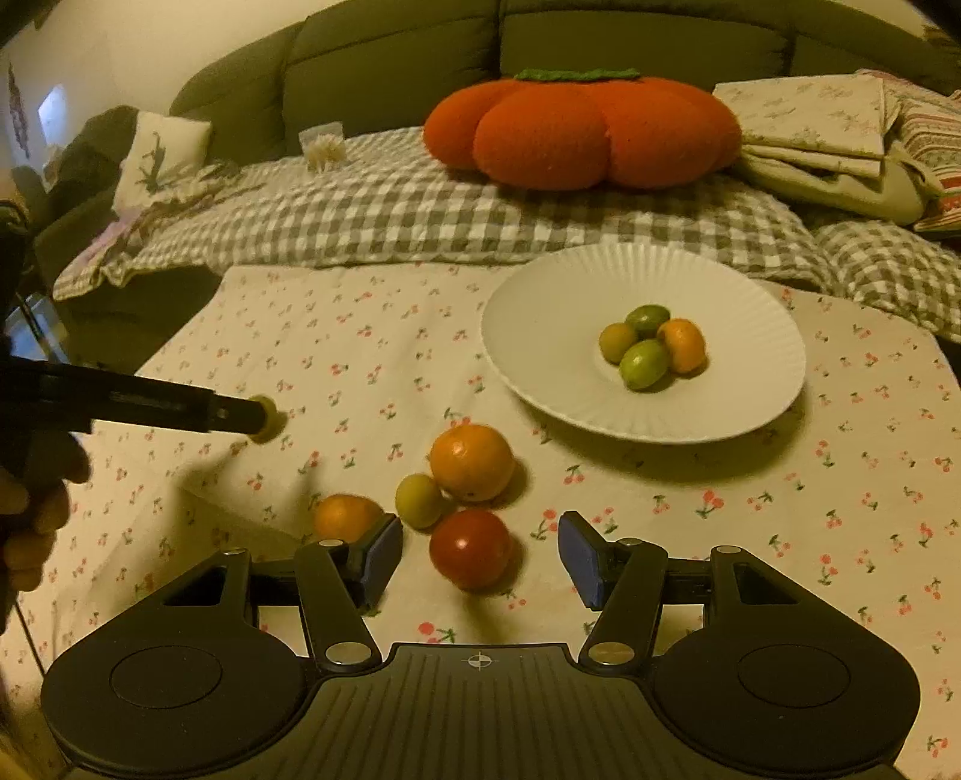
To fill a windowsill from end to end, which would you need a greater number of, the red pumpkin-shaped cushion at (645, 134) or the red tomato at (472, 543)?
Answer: The red tomato.
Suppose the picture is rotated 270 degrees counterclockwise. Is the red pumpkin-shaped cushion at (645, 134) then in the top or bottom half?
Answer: Bottom.
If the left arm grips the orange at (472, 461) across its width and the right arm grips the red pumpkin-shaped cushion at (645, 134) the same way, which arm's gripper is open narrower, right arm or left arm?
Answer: Left arm.
